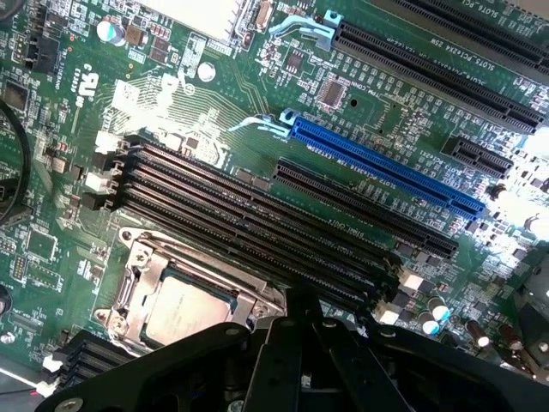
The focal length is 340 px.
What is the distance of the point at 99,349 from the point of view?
7.87 inches

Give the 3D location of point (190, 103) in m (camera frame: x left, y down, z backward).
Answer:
(0.039, -0.050, -0.157)

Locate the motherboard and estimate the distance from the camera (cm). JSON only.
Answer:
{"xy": [196, 102], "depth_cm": 15.6}

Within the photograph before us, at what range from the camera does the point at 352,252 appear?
165 mm

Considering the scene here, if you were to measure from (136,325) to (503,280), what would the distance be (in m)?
0.192

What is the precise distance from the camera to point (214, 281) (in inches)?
6.87

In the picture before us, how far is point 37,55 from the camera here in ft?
0.490

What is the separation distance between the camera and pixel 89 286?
19.3cm

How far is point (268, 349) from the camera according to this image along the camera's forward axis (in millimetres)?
92

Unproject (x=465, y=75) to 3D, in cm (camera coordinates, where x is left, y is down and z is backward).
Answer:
(-8.0, -5.6, -14.0)

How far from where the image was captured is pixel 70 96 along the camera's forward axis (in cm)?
16.2

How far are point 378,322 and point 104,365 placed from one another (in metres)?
0.164

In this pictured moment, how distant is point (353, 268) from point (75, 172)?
0.149 m

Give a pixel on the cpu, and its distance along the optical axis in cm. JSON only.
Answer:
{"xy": [184, 311], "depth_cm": 18.0}

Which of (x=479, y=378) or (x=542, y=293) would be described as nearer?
(x=479, y=378)

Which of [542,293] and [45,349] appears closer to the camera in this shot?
[542,293]

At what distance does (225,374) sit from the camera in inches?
3.92

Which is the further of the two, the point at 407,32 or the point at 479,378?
the point at 407,32

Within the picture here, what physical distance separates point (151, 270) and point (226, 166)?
0.068 meters
